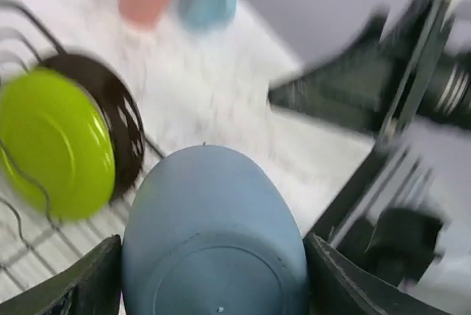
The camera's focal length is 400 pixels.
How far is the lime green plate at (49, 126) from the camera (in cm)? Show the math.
Real size ≈ 14.0 cm
Edges: (22, 76), (84, 217)
Apparent size = √((84 − 22)² + (217 − 76)²) = 154 px
Depth = focal length × real size / apparent size = 400 × 14.0 / 154 = 36.4 cm
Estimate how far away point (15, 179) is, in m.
0.394
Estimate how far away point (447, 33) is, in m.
0.269
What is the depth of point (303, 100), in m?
0.288
